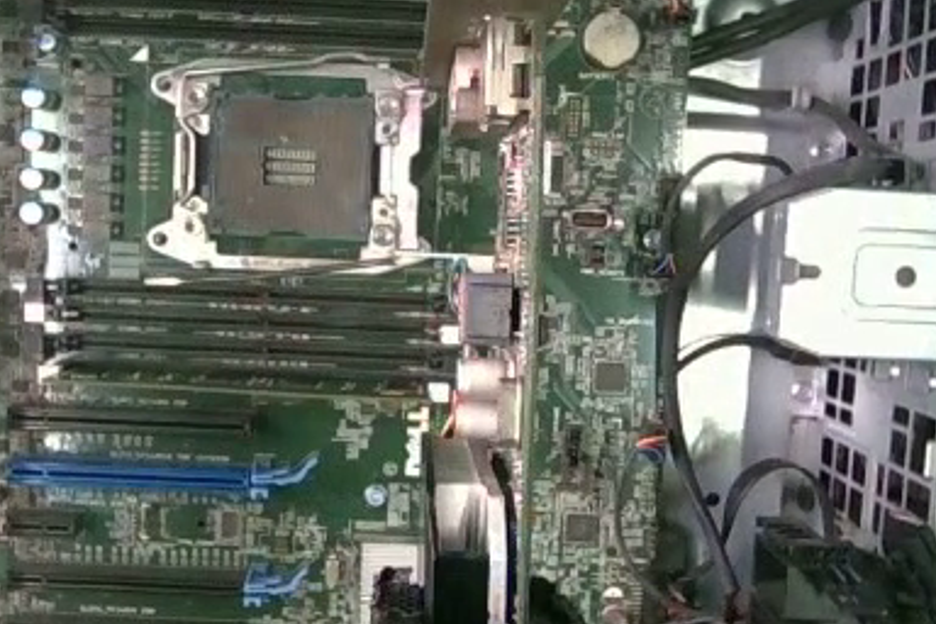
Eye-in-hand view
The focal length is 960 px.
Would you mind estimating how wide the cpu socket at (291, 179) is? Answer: Roughly 0.09 m.
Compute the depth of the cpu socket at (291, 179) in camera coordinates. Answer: Approximately 0.35 m.
